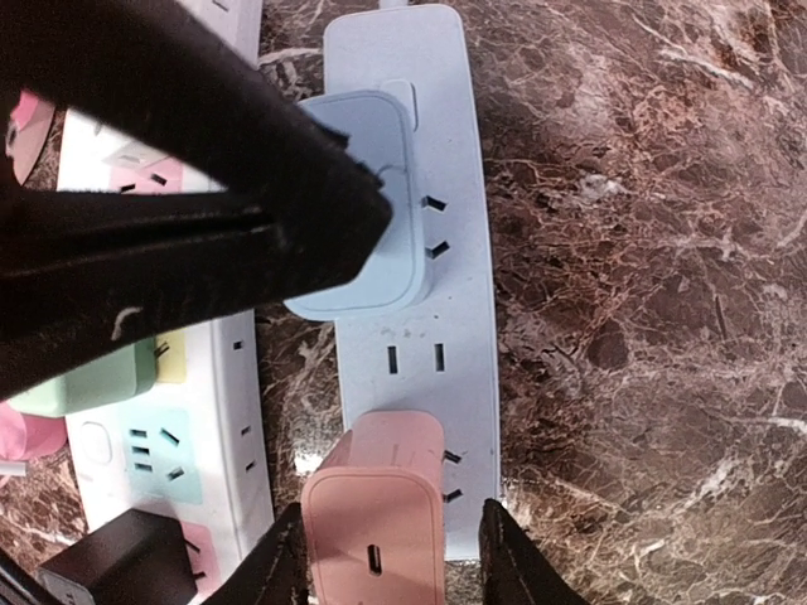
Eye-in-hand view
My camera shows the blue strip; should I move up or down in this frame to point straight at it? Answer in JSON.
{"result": "up"}

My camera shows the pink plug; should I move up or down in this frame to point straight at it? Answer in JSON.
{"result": "up"}

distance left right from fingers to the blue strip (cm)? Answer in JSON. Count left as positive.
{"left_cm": -1.1}

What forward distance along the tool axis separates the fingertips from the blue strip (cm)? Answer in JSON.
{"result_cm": 3.5}

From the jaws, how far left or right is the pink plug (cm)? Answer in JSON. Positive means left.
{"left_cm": 0.3}

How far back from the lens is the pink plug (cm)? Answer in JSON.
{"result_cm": 7.4}

